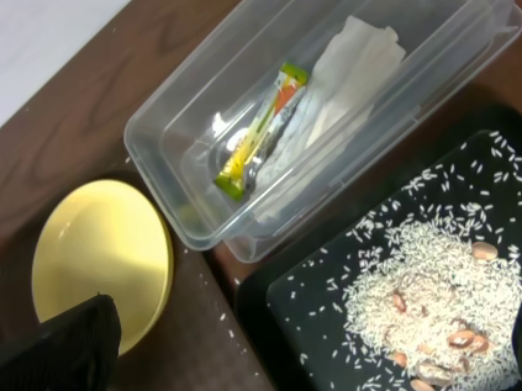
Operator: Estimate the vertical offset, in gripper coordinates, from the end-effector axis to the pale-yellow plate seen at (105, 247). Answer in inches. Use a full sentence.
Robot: The up/down move of the end effector in its own frame that lines it up with the pale-yellow plate seen at (105, 247) is 6.7 inches down.
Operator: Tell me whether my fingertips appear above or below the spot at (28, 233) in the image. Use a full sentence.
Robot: In the image, the fingertips are below the spot at (28, 233).
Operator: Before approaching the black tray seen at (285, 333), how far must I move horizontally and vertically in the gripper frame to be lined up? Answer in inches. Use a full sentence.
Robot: To center the black tray seen at (285, 333) on the tool axis, the gripper moves 0.9 inches left and 7.7 inches down.
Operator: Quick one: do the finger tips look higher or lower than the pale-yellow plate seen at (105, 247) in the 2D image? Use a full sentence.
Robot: The finger tips are lower in the 2D image.
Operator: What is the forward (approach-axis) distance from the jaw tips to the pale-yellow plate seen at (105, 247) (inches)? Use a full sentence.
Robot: Along the tool axis, the pale-yellow plate sits beyond the tool tip by 11.6 inches.
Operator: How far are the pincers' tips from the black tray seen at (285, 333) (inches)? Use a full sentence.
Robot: The black tray is located 11.0 inches from the end effector's fingertips.
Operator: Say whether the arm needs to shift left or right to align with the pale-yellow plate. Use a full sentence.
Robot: In the photo, the pale-yellow plate is found to the left of the gripper.
